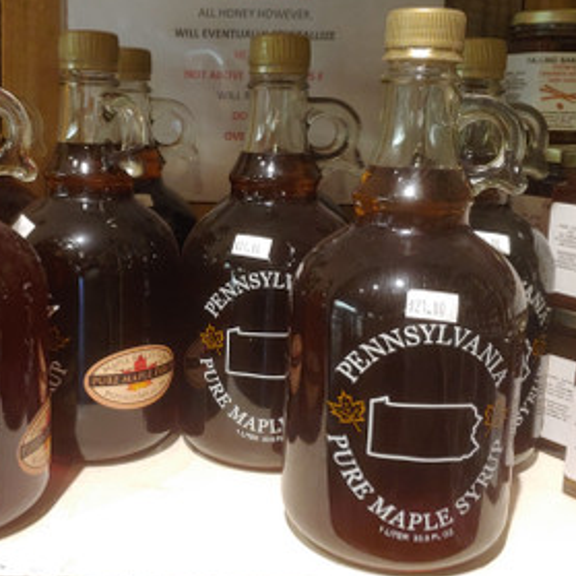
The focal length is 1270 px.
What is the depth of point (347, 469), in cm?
59.6
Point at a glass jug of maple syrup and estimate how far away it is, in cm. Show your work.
Location: (407, 335)
Endpoints: (391, 570), (436, 9)
Apparent size = √((436 − 391)² + (570 − 9)²) = 563 px
Actual size ≈ 26.3 cm
Depth = focal length × actual size ÷ apparent size = 1270 × 26.3 ÷ 563 = 59.3 cm
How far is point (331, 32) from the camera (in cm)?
85.9
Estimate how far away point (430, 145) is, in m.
0.598
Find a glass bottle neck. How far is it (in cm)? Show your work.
Location: (418, 151)
Endpoints: (411, 226), (424, 60)
Apparent size = √((424 − 411)² + (226 − 60)²) = 167 px
Actual size ≈ 7.8 cm
Depth = focal length × actual size ÷ apparent size = 1270 × 7.8 ÷ 167 = 59.3 cm
